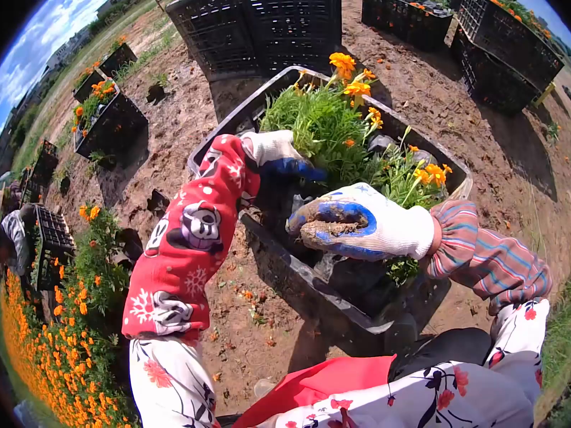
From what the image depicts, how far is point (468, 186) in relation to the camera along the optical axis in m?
0.293

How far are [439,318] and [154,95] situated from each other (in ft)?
5.161

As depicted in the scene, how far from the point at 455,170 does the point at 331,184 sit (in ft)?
0.847

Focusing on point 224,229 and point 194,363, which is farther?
point 224,229

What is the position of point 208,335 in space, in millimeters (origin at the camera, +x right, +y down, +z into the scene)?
(-241, 369, 566)

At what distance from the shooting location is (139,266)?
0.181 metres

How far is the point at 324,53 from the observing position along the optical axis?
700mm

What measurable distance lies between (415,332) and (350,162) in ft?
1.532

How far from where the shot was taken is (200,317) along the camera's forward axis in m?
0.207

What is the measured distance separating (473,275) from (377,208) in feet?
0.533

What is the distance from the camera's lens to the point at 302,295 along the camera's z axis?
1.798 ft

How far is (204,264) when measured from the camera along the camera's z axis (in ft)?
0.763

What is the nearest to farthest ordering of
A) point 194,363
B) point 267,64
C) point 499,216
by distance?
point 194,363, point 499,216, point 267,64

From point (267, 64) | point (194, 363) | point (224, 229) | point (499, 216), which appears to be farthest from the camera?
point (267, 64)

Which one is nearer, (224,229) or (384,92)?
(224,229)

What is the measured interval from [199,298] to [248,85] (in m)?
0.837

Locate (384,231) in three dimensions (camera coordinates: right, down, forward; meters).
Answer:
(0.091, 0.016, 0.187)

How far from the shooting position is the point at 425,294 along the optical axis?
482 millimetres

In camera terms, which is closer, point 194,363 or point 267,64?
point 194,363

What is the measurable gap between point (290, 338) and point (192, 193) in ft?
1.593

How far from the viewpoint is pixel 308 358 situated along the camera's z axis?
50.2cm

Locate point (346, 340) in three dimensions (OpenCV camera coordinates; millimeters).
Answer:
(161, 335, 498)

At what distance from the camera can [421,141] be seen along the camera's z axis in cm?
34.5
